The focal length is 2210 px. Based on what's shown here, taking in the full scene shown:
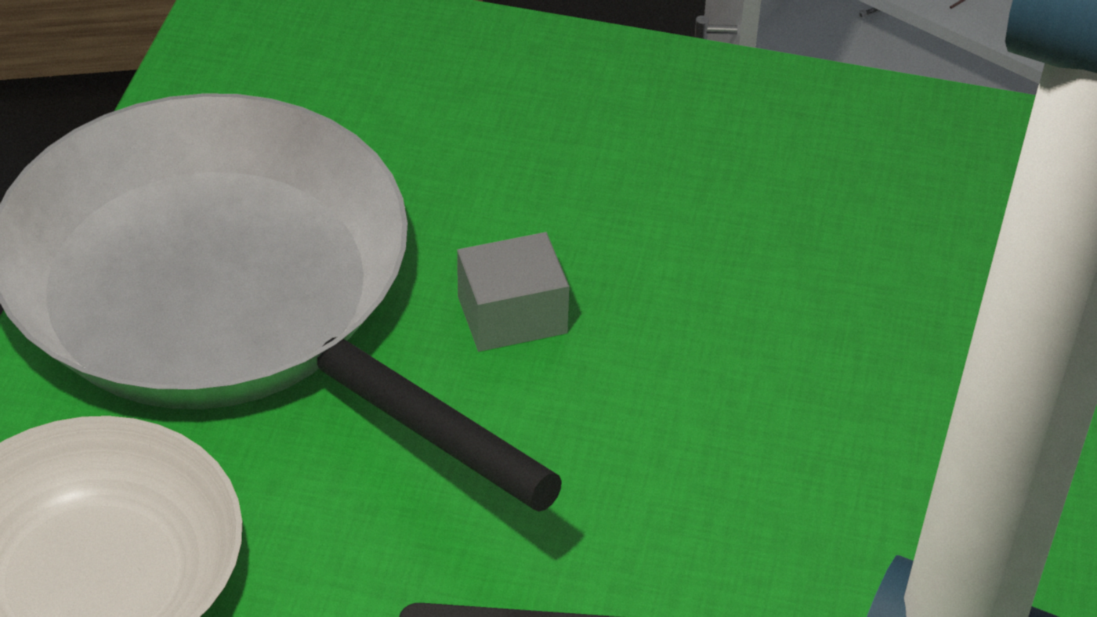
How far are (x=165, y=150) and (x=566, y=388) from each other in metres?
0.30

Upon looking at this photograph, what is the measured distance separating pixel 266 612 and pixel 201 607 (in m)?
0.05

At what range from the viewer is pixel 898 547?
118.8cm

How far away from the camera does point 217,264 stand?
131.6 centimetres

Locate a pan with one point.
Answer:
(223, 265)

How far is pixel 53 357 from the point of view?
1208mm

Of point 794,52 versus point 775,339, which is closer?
point 775,339

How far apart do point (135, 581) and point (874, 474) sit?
0.41 meters

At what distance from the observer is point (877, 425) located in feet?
4.09

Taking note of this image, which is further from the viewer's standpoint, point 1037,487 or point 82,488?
point 82,488

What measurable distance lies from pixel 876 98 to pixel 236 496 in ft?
1.72

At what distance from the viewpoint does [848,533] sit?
119.4cm

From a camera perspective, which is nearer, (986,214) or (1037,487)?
(1037,487)

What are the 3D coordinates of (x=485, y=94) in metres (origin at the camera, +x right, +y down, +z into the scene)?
(-0.041, -0.138, 1.430)

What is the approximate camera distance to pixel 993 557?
0.84 m

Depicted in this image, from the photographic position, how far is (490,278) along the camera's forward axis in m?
1.26

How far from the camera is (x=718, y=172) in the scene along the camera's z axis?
4.541 ft

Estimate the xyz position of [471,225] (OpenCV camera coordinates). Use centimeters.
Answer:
(-4.7, -5.1, 134.8)
